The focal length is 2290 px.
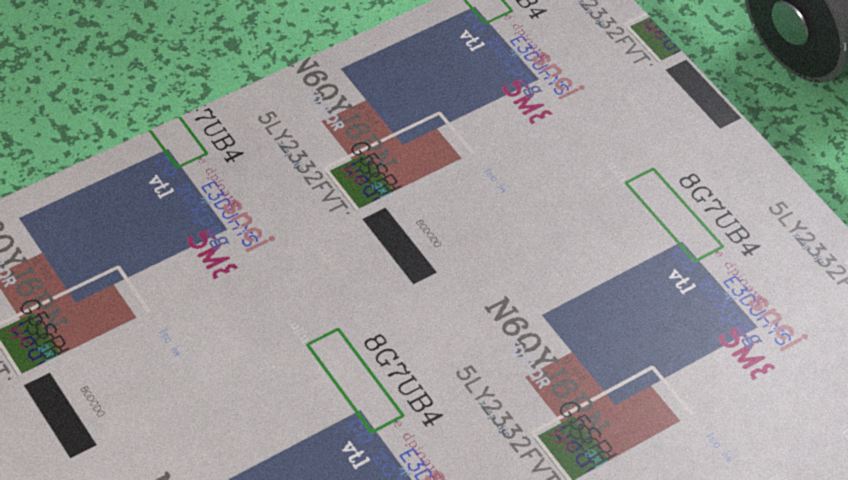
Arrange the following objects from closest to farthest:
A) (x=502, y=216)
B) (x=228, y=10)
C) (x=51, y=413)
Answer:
(x=51, y=413), (x=502, y=216), (x=228, y=10)

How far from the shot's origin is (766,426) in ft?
1.54

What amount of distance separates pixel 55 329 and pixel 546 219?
0.11m

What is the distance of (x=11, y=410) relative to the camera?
0.47 meters

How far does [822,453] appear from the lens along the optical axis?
467 mm

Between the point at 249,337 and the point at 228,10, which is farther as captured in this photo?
the point at 228,10

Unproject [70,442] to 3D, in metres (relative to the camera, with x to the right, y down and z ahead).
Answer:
(-0.072, 0.041, 0.467)

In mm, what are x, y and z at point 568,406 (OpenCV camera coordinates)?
(30, 34, 473)

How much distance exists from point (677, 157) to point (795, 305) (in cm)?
4.7

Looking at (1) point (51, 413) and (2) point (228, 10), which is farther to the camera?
(2) point (228, 10)

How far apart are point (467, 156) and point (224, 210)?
0.183 ft

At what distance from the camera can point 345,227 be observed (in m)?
0.50

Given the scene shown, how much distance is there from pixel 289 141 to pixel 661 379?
0.10m

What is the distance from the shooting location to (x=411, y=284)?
1.614 ft

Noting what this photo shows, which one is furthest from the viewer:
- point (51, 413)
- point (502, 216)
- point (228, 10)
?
point (228, 10)

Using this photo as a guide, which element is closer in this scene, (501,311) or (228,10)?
(501,311)

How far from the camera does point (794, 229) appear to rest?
50.2cm

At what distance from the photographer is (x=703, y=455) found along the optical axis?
467 mm

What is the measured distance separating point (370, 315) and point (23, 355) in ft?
0.24

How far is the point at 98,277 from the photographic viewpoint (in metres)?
0.49

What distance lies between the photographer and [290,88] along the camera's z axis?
525 millimetres

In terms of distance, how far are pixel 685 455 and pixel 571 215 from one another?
65mm

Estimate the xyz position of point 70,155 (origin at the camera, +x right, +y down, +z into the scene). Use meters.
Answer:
(-0.081, -0.019, 0.527)
